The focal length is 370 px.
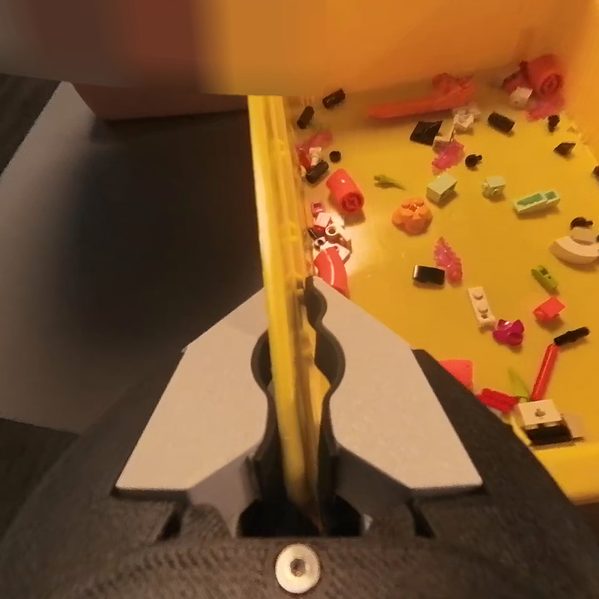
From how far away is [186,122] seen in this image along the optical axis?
1.014 ft

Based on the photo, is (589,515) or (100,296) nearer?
(589,515)

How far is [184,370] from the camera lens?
8.9 cm

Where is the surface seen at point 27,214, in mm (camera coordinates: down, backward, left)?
(-64, -288, 210)

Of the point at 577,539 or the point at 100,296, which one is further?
the point at 100,296

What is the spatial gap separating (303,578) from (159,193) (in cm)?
27.8

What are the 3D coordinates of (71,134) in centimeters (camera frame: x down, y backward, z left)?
(-14.0, -32.3, 19.5)

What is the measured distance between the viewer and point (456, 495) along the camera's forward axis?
0.062m

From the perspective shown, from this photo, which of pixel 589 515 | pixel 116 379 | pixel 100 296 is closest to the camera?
pixel 589 515

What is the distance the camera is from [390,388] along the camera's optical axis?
0.083 meters

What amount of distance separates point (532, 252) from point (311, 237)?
0.129 m

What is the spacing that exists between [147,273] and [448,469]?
228 mm

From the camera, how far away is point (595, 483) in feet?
0.378

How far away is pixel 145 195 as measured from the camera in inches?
10.99

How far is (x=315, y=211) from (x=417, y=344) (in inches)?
4.24

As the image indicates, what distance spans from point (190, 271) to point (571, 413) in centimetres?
22.5

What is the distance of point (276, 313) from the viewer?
105 mm

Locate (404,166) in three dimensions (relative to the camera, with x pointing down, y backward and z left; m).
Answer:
(-0.089, -0.254, -0.071)

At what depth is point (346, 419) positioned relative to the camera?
0.076 metres

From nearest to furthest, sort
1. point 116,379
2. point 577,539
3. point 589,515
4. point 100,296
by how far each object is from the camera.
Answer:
point 577,539, point 589,515, point 116,379, point 100,296

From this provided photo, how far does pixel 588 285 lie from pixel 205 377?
0.213 m

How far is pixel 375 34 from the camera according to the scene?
0.260 metres
